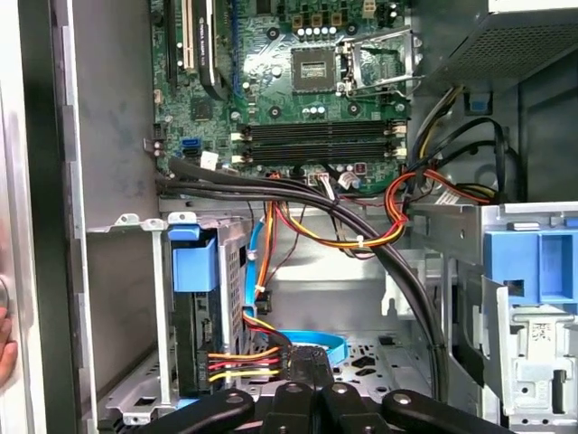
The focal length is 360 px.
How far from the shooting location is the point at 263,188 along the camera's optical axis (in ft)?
0.92

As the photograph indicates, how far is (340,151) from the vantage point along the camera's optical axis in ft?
1.10

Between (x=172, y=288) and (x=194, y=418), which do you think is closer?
(x=194, y=418)

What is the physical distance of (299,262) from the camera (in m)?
0.37

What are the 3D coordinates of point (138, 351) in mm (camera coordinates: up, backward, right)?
(-111, -303, -129)

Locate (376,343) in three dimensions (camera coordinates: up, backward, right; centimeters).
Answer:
(-12.2, -35.6, 8.7)

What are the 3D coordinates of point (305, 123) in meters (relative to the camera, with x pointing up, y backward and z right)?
(0.092, -0.338, 0.016)

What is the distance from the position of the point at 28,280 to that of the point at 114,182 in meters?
0.20

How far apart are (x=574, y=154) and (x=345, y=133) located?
182 millimetres

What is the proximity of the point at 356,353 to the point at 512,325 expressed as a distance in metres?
0.17

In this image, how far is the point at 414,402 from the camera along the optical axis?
0.11 meters

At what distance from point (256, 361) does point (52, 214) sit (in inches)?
5.69

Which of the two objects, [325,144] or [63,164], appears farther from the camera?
[325,144]

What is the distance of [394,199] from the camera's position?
334mm

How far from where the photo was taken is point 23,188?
383mm

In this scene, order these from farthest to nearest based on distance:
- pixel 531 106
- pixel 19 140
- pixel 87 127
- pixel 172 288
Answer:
pixel 19 140, pixel 531 106, pixel 87 127, pixel 172 288

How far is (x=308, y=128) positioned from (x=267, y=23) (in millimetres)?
110

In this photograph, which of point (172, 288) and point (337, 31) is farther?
point (337, 31)

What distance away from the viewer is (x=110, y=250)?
0.903ft

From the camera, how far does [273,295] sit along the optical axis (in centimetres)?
37.1

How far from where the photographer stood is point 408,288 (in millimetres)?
246

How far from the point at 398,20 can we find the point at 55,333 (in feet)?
1.21

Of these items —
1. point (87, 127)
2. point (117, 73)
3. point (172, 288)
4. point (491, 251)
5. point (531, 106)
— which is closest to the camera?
point (491, 251)
